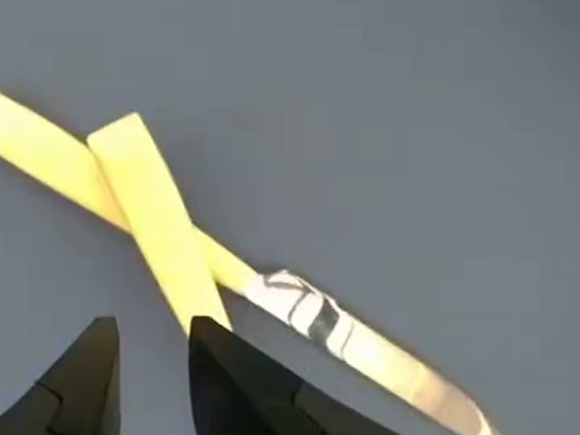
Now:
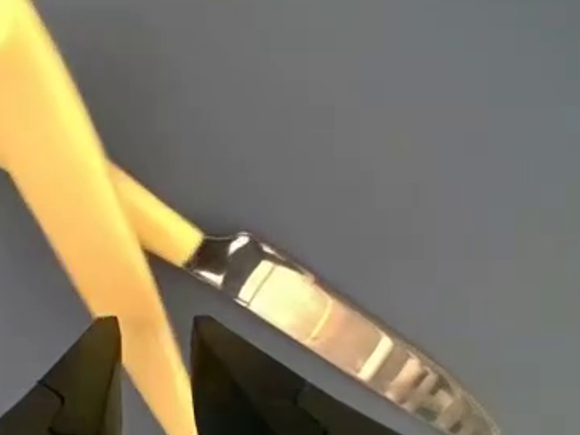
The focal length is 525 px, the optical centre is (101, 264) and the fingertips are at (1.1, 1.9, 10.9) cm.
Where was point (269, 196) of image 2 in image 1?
[308, 243]
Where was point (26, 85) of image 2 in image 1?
[145, 177]
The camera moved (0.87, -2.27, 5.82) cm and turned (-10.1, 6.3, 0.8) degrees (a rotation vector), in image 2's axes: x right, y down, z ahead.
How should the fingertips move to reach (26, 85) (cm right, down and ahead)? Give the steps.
Same point in image 1: (145, 177)
Lens distortion: small
With the camera's turn undone = (145, 177) rotated by (10.1, -6.3, -0.8) degrees = (86, 78)
Shift in x = 86 - 26 = 60 px
Pixels from centre = 86 - 101 = -15 px
Depth = (focal length × move right - pixels from centre × move ahead) / shift = (525 × 0.87 - (-15) × 5.82) / 60 = (456.75 - (-87.3)) / 60 = 544.05 / 60 = 9.1 cm
Right of the camera = (x - centre x) × depth / focal length = (26 - 101) × 9.1 / 525 = -1.3 cm
Down from the camera = (y - centre y) × depth / focal length = (85 - 264) × 9.1 / 525 = -3.1 cm
Offset = (right, down, depth) - fingertips = (-1.3, -3.1, 9.1) - (1.1, 1.9, 10.9) = (-2.4, -5.0, -1.8) cm
Between the fingers? no
